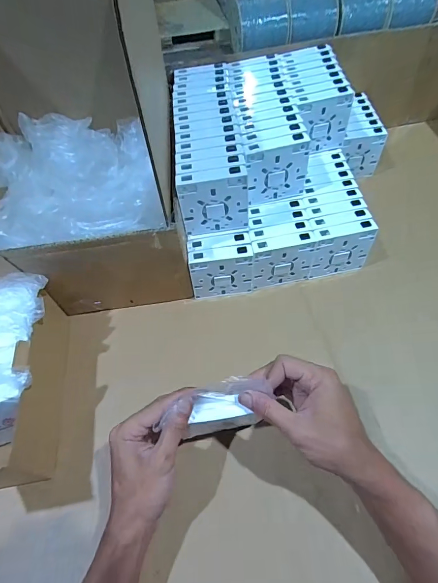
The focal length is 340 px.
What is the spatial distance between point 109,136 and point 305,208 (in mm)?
335

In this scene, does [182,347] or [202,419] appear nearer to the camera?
[202,419]

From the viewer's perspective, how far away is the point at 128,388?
17.58 inches

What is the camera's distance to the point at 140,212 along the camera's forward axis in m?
0.46

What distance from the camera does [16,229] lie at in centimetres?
43.2

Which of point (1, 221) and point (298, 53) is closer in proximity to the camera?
point (1, 221)

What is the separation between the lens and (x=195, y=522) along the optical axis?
0.36m

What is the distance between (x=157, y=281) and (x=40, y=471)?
26.4cm

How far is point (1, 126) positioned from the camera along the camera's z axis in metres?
0.55

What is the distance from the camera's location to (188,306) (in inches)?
19.81

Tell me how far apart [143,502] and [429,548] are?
0.775 feet

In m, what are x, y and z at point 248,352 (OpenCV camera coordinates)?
(0.040, 0.083, 0.471)

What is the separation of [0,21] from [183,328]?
1.553ft

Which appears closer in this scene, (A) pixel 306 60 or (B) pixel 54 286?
(B) pixel 54 286

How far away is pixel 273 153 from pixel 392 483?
1.235ft

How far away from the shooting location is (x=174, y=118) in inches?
18.78

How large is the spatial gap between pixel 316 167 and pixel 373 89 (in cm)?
28.3

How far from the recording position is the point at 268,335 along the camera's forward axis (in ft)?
1.57

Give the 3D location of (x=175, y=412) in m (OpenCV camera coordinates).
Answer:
(-0.040, 0.112, 0.320)

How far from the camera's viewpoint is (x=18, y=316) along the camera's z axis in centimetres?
38.5

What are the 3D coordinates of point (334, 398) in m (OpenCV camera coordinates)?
(0.104, 0.097, 0.310)

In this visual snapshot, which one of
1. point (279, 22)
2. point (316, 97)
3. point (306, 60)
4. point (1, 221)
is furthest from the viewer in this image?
point (279, 22)

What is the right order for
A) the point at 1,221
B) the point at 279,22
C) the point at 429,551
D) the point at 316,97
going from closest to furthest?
the point at 429,551 < the point at 1,221 < the point at 316,97 < the point at 279,22
